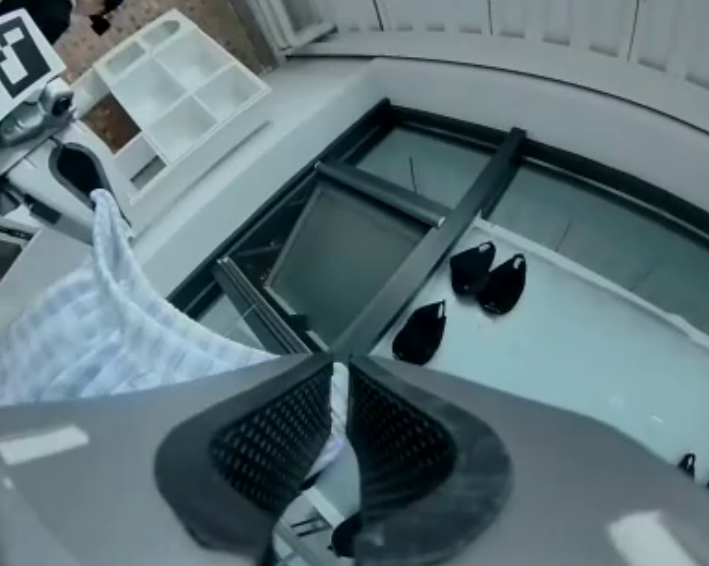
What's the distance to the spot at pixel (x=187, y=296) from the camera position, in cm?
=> The depth is 139.7 centimetres.
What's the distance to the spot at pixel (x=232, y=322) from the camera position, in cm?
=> Maybe 143.6 centimetres.
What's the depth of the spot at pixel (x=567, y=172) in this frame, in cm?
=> I'd say 114.0 centimetres.
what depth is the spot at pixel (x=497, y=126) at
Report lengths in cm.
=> 126.5 centimetres from the camera.
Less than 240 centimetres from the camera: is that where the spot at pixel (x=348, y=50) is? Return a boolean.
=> True
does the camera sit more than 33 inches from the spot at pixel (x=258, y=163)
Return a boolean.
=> True
